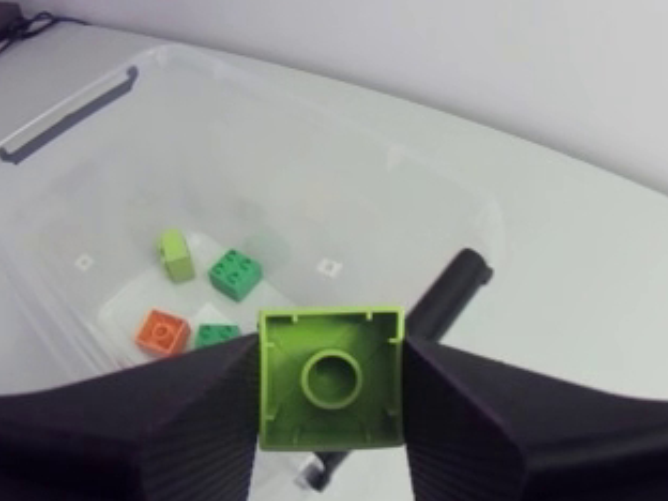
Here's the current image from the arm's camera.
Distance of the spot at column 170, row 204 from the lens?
Looks like 404 mm.
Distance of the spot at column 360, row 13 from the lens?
Looks like 527 mm.
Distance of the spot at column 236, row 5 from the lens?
Looks like 599 mm.
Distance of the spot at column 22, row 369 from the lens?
Looks like 349 mm.
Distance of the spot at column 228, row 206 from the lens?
Looks like 377 mm.
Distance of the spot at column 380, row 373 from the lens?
Looks like 101 mm.
